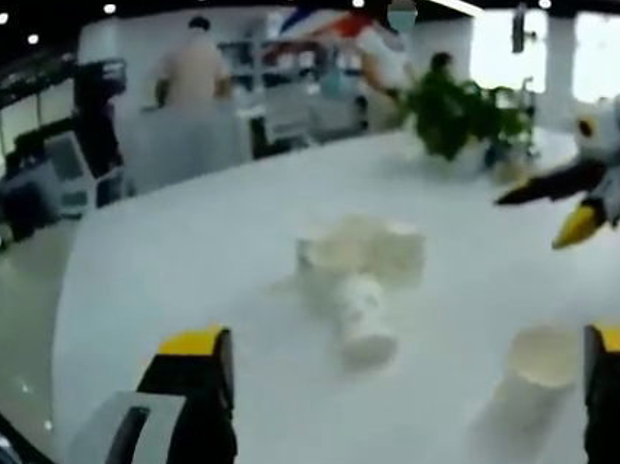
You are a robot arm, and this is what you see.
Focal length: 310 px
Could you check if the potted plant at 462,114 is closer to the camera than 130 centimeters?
Yes
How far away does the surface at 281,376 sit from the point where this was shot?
32.3 centimeters or so.
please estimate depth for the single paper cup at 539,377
Close to 16.9 centimeters.
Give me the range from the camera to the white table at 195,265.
That's 54.7 centimeters.
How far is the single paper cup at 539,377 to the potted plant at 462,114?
The distance is about 67.0 centimeters.
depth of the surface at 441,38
Somewhere near 485.1 centimeters.
